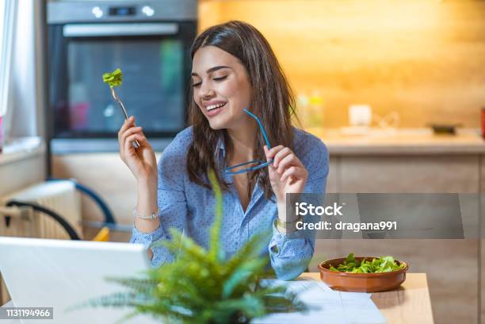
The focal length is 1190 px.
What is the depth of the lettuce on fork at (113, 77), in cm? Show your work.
Opposite edges: (103, 81), (122, 74)
Real size ≈ 4.4 cm
Apparent size = sqrt((122 - 103)^2 + (81 - 74)^2) = 20 px
Distance = focal length * real size / apparent size = 1190 * 4.4 / 20 = 261.8 cm
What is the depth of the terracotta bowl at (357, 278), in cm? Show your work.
Opposite edges: (319, 274), (406, 274)
Real size ≈ 17.2 cm
Apparent size = 406 - 319 = 87 px
Distance = focal length * real size / apparent size = 1190 * 17.2 / 87 = 235.3 cm
